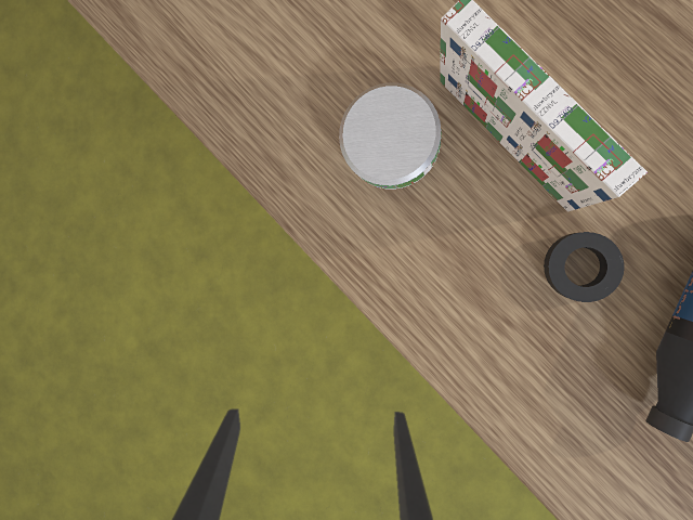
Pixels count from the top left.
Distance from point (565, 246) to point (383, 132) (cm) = 17.4
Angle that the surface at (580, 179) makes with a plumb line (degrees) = 0
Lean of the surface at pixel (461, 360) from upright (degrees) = 90
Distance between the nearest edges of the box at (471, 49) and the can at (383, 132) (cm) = 2.2
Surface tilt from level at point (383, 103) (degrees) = 0
